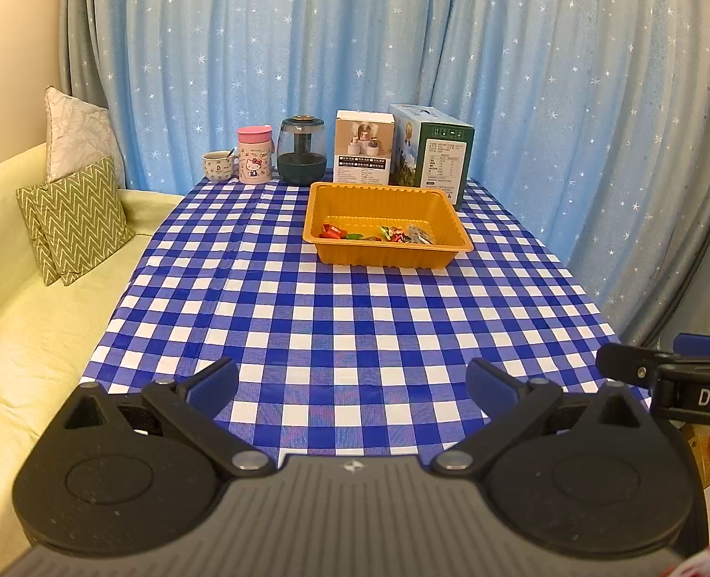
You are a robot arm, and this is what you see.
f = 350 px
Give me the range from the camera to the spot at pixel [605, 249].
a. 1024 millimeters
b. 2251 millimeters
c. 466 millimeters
a
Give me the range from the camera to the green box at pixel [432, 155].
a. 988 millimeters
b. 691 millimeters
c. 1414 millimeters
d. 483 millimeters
b
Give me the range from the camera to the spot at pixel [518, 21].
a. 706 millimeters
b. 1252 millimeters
a
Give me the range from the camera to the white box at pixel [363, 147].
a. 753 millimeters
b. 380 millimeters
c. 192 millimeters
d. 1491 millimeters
a
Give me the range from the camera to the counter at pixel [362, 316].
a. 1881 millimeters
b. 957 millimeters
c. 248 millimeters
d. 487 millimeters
d
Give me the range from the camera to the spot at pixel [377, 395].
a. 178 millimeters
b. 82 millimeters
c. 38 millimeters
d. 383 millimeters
d
